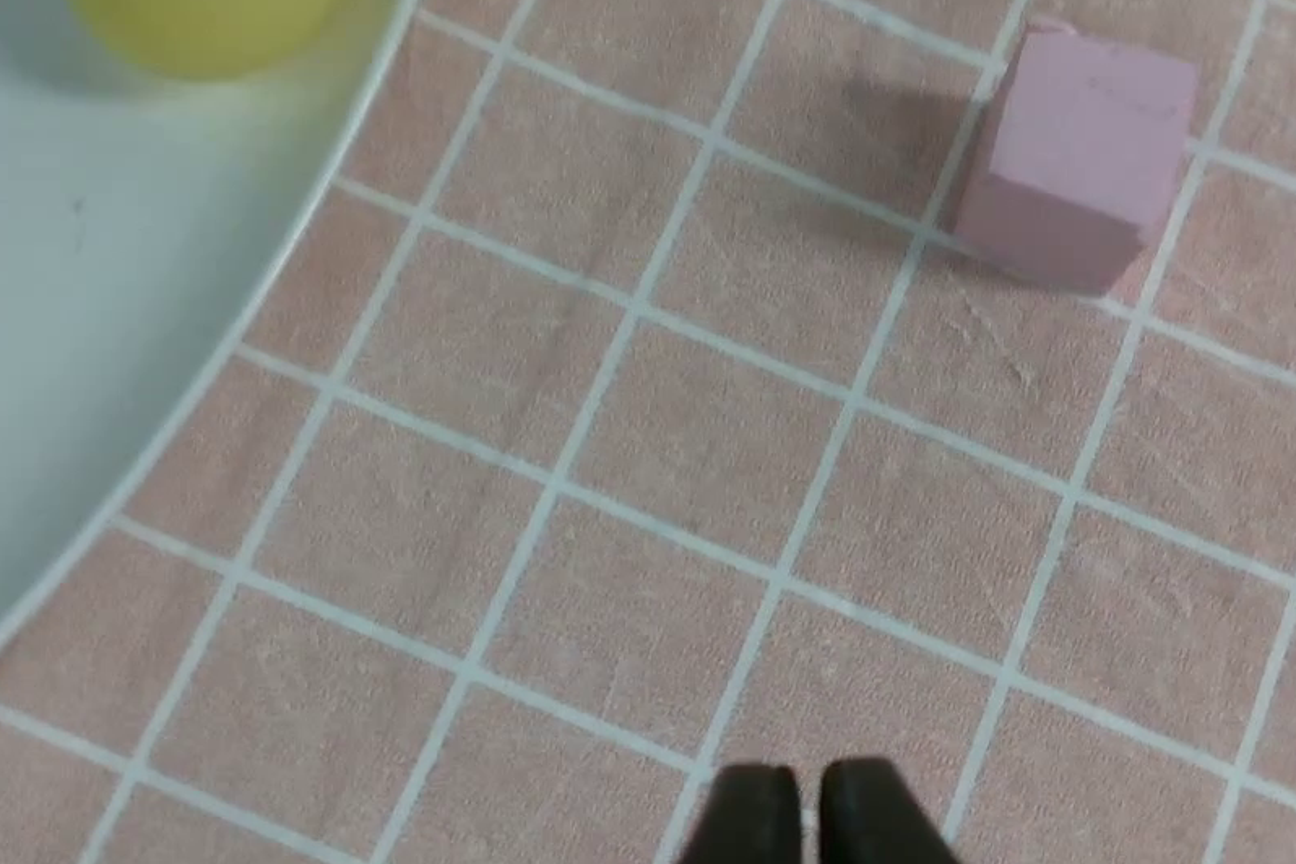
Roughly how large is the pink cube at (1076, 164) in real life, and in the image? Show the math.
Real size: about 4.9 cm
Endpoints: (1040, 285), (1113, 43)
Size in pixels = sqrt((1113 - 1040)^2 + (285 - 43)^2) = 253 px
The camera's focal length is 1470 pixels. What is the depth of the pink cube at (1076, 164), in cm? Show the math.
Distance from the camera = focal length * real size / size in pixels = 1470 * 4.9 / 253 = 28.5 cm
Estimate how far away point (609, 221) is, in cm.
30.3
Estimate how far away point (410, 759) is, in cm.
27.6
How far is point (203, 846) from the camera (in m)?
0.270
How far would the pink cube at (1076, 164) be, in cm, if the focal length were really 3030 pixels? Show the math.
Distance from the camera = focal length * real size / size in pixels = 3030 * 4.9 / 253 = 58.7 cm
